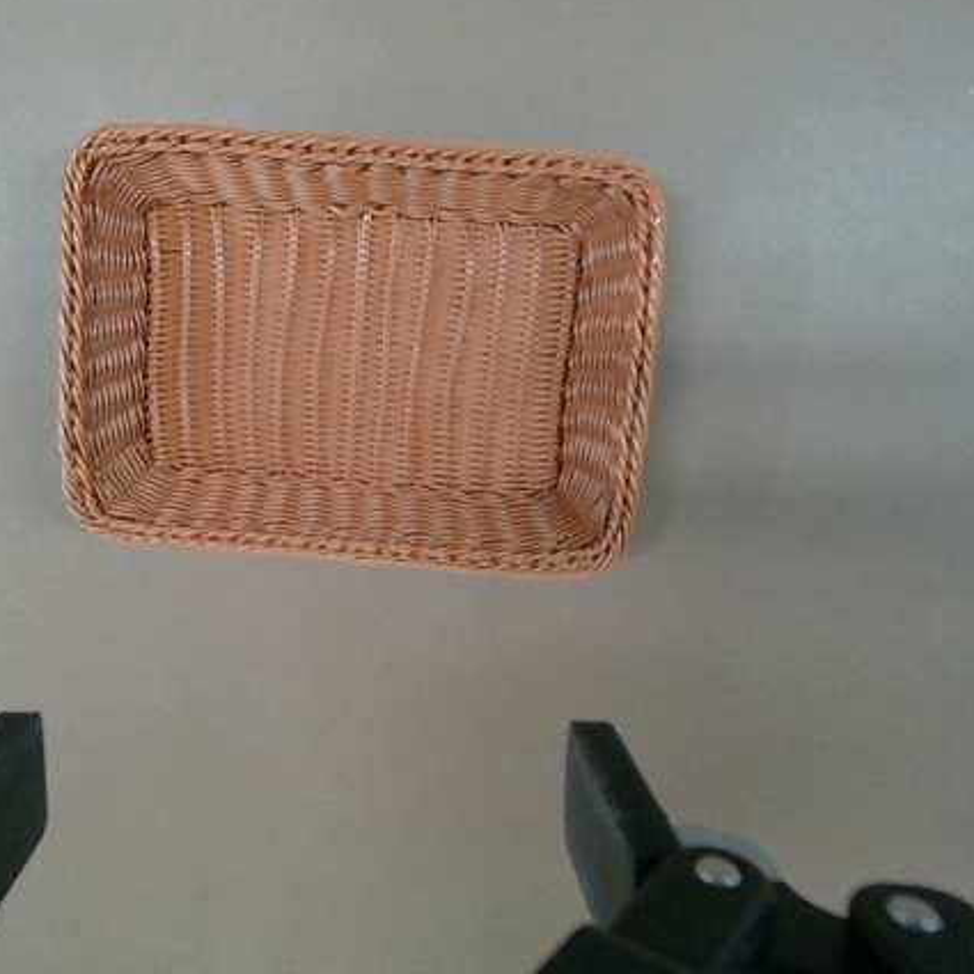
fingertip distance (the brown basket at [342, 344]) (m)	0.43
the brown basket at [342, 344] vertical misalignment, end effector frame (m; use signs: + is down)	-0.08
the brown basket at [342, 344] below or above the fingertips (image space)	above
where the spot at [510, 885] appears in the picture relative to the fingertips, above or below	below
